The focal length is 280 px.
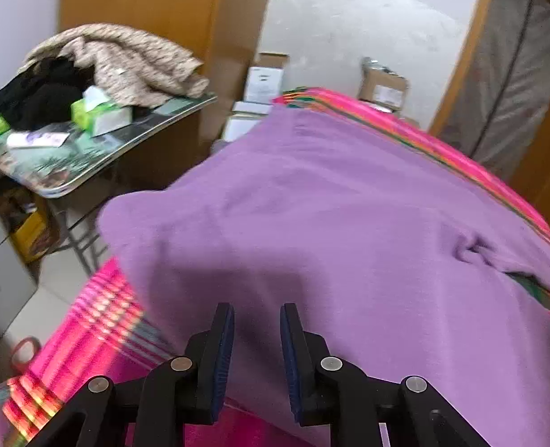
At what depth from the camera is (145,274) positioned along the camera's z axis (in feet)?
0.41

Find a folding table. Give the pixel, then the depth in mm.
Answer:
(118, 146), 457 mm

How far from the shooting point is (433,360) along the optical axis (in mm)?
130

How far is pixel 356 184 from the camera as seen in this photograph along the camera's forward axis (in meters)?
0.24

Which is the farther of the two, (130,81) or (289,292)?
(130,81)

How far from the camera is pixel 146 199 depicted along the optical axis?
0.16 meters

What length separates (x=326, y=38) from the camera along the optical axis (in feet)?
3.63

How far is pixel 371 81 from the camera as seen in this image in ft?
3.52

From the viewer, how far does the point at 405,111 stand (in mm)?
1203

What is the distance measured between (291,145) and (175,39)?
80.2 centimetres

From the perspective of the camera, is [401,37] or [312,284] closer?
[312,284]

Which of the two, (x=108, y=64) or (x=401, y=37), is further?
(x=401, y=37)

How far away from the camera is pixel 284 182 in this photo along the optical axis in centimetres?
21.8

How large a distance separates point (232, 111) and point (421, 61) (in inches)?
38.02

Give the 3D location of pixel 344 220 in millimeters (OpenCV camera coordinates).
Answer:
(52, -3, 202)

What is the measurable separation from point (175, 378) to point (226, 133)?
123.6 cm

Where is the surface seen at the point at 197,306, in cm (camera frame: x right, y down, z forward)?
(-3.8, 4.0, 12.6)

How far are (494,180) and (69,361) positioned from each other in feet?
2.59
